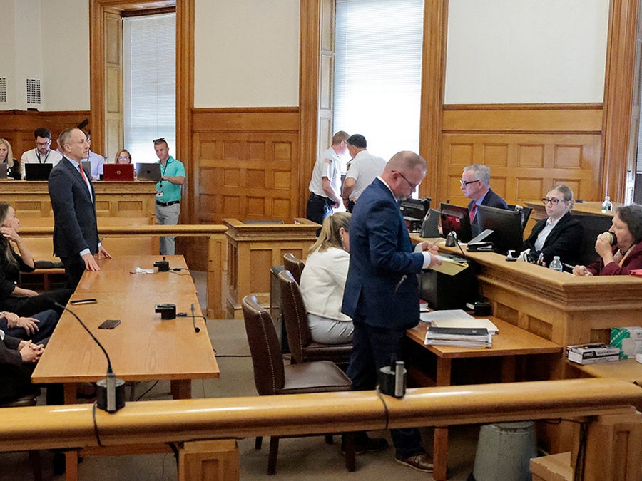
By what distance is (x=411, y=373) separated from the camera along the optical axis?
417 cm

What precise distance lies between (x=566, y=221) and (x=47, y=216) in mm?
5508

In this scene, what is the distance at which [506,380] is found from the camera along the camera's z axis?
3.54m

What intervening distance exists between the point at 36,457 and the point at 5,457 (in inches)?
21.2

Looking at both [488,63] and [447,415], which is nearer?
[447,415]

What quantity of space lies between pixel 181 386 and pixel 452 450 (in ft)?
4.80

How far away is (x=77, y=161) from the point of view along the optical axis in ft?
15.3

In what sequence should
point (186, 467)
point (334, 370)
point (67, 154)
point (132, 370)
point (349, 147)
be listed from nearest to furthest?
point (186, 467)
point (132, 370)
point (334, 370)
point (67, 154)
point (349, 147)

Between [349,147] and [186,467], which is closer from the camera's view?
[186,467]

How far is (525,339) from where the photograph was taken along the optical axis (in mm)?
3440

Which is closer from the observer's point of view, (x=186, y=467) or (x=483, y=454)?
(x=186, y=467)

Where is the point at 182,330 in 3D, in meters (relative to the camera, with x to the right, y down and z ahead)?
(-0.61, 0.40, 3.33)

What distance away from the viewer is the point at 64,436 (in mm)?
1496

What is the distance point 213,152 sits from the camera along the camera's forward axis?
946cm

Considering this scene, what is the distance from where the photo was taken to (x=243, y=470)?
3461 mm

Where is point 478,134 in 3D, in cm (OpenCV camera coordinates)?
(166, -112, 799)

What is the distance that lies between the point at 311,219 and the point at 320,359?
4.10 meters

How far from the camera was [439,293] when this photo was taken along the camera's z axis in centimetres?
405

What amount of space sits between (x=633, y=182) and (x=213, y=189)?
15.9 ft

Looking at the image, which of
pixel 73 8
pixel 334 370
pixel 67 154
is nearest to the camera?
pixel 334 370

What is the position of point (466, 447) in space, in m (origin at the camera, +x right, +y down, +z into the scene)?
(0.73, 1.04, 3.82)

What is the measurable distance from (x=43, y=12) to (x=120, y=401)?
10743mm

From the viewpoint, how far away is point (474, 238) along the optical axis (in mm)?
4381
